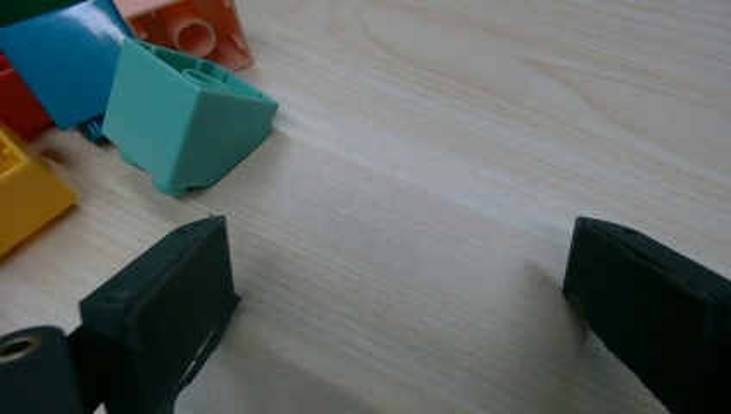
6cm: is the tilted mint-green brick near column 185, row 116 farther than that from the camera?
Yes.
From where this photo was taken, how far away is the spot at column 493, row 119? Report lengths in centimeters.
Roughly 12.7cm.
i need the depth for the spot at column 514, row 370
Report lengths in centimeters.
Roughly 9.1cm.
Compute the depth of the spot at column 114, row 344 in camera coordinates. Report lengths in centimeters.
Roughly 5.1cm.
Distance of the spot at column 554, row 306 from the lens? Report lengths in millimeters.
Roughly 98mm.
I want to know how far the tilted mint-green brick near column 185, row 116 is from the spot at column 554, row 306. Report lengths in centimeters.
Roughly 10.7cm.
